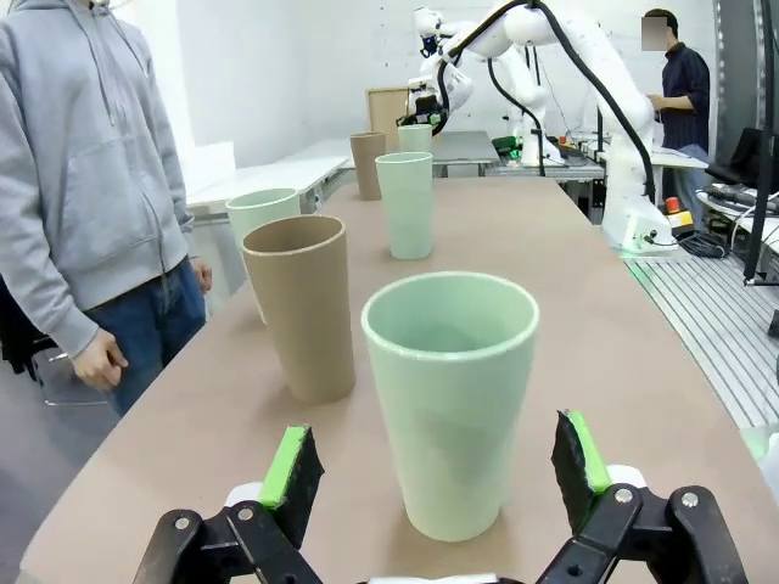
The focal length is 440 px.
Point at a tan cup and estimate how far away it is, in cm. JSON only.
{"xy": [296, 256], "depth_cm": 31.7}
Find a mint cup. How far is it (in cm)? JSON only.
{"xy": [450, 335], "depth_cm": 25.8}
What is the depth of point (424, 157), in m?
0.666
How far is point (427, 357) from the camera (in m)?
0.179
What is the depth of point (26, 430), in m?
1.633
